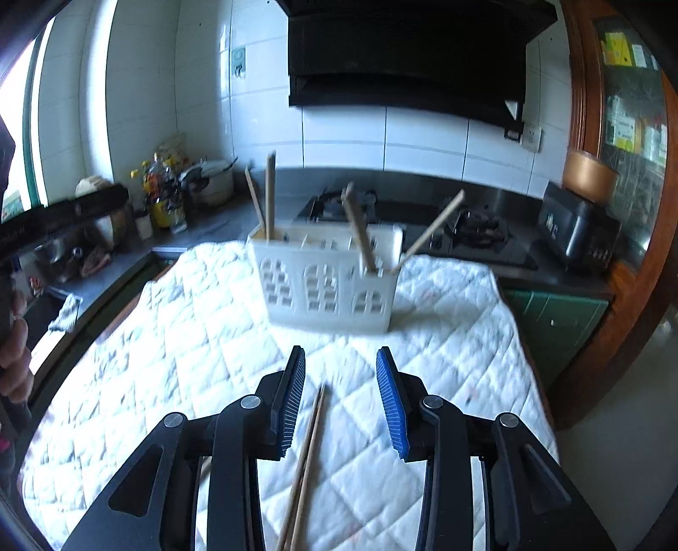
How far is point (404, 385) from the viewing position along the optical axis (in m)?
0.091

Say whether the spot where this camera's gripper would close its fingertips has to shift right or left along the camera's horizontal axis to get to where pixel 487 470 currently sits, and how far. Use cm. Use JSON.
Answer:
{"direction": "right", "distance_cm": 4.5}

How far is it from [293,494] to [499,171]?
46.85 inches

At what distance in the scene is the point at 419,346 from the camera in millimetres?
359

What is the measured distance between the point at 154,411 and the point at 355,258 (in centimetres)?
33.1

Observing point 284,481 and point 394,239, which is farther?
point 394,239

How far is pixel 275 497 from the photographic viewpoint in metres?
0.192

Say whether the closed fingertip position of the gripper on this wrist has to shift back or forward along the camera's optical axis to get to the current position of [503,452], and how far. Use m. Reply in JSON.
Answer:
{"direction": "back", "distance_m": 0.078}

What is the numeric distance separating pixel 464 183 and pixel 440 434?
107.1 centimetres

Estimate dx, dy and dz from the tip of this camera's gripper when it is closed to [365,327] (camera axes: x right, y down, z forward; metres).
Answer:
(0.038, 0.019, 0.242)

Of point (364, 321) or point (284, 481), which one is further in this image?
point (364, 321)

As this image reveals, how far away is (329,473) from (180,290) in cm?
43.7

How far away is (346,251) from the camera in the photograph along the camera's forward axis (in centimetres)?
29.8

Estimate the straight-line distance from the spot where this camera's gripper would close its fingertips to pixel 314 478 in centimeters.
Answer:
17.7

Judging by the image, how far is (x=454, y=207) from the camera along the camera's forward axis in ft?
0.826

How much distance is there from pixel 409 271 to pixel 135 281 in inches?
30.67

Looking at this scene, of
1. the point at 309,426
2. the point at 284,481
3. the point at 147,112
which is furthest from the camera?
the point at 147,112

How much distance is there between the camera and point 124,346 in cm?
33.6

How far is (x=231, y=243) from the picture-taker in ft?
2.043

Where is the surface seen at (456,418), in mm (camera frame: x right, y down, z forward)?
(36, 40, 67)

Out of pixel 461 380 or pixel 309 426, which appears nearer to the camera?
pixel 309 426

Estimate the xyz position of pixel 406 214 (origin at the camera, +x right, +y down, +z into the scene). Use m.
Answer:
(0.237, -0.257, 0.861)

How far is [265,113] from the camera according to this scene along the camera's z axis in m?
0.875

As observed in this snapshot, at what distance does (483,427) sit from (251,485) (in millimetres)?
72

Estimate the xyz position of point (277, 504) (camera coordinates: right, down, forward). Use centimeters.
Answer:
(-5.8, 21.0, 18.5)

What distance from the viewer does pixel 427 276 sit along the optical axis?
1.650ft

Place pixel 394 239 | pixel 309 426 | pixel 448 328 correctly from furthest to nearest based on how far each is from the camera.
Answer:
1. pixel 448 328
2. pixel 394 239
3. pixel 309 426
